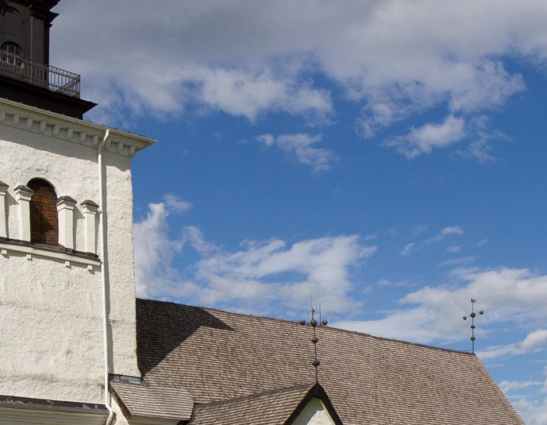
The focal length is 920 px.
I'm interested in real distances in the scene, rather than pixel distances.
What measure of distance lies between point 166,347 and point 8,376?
6.04 m

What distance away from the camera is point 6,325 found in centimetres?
2363

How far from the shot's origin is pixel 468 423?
3414 centimetres

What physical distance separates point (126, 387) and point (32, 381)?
275 cm

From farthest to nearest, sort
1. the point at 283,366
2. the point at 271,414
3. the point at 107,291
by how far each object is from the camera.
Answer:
the point at 283,366 → the point at 107,291 → the point at 271,414

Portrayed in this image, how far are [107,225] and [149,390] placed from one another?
500 centimetres

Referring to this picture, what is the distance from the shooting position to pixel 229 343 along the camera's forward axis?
30.5m

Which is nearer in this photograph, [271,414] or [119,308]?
[271,414]

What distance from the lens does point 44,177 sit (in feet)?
84.4

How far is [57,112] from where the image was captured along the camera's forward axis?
26.7 metres

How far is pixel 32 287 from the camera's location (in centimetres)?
2454

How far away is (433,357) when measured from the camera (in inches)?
1509

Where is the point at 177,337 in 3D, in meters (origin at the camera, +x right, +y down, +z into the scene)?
(-3.07, 3.98, 29.06)

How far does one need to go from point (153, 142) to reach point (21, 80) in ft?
14.7

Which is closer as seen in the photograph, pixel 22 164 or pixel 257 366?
pixel 22 164

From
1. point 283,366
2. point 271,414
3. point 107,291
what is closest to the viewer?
point 271,414

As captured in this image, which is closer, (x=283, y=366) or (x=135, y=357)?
(x=135, y=357)

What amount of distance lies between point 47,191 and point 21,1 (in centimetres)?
569

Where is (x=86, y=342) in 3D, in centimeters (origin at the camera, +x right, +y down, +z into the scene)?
(-522, 364, 2524)

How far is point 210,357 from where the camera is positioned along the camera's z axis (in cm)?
2905

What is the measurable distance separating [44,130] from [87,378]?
7162 millimetres

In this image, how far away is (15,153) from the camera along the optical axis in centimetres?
2523

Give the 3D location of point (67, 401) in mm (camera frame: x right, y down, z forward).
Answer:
(-5548, 5105, 24281)
